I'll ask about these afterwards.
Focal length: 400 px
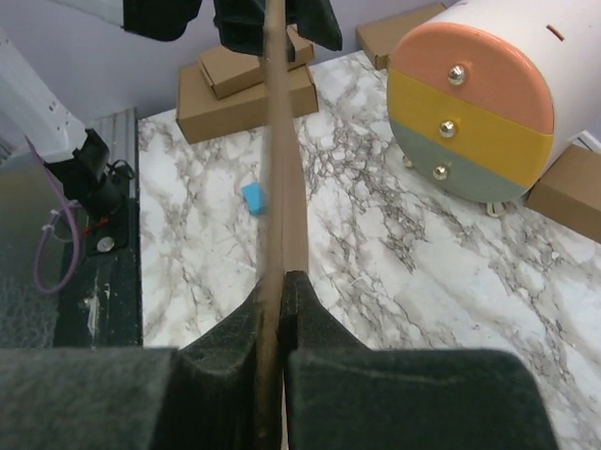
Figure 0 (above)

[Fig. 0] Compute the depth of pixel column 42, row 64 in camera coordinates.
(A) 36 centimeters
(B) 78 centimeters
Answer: B
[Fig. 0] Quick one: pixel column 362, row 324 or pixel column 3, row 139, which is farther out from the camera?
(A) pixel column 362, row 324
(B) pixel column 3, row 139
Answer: B
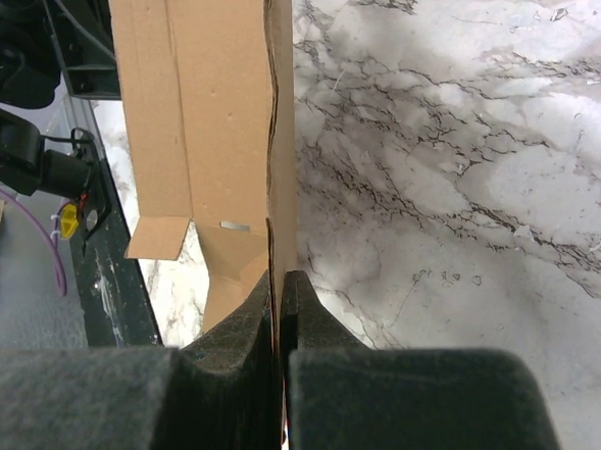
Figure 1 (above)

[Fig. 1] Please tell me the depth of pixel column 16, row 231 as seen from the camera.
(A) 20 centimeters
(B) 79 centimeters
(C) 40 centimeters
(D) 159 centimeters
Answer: B
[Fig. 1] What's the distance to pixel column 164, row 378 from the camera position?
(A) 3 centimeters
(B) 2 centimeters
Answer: A
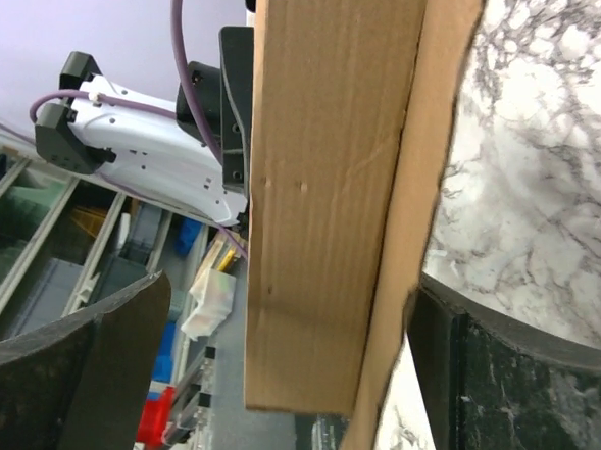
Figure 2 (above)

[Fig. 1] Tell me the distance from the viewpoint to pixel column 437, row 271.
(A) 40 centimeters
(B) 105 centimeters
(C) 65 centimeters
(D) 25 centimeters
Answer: D
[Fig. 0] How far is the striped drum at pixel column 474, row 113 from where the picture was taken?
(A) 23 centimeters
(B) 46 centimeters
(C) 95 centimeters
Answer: B
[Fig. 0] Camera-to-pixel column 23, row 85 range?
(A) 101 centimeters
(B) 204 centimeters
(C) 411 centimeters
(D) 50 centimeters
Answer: D
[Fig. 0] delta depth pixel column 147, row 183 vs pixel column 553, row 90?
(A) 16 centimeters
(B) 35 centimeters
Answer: B
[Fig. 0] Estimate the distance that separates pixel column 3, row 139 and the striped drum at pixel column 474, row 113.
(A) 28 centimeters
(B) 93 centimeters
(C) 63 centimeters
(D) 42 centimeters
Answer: B
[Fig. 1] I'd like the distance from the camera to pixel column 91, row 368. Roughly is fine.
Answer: 3 centimeters.
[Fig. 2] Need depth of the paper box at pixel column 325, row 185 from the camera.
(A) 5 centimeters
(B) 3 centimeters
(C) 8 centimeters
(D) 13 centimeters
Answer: D
